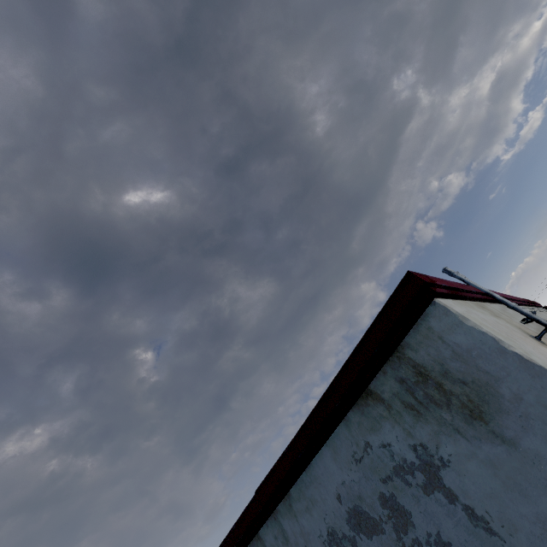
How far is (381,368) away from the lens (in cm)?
240

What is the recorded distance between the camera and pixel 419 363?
2.18 meters

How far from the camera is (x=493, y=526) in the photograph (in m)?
1.77

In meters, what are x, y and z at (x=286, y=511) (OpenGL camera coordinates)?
(0.15, -2.64, -3.03)

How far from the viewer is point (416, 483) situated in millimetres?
2115

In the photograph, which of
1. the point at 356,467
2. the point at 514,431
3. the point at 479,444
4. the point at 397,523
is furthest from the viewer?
the point at 356,467

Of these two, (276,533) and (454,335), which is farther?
(276,533)

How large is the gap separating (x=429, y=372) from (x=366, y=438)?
2.85 feet

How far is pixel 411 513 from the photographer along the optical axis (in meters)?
2.12

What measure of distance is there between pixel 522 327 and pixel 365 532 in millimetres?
2489

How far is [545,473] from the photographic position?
5.32ft

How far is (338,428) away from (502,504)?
123 centimetres

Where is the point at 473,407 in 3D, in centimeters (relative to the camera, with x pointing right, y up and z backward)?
(139, -93, -190)

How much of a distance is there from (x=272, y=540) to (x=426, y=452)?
2.33m

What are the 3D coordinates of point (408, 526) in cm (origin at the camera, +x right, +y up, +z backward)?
(105, -197, -213)

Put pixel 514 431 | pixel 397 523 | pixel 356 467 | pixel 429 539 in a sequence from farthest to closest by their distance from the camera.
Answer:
pixel 356 467 → pixel 397 523 → pixel 429 539 → pixel 514 431

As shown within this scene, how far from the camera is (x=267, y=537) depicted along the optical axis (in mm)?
3209

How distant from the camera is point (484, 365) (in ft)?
6.16

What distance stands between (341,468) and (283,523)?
117cm

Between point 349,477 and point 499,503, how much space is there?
3.77 feet

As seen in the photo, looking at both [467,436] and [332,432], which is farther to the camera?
[332,432]

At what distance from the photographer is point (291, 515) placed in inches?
117

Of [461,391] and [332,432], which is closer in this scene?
[461,391]
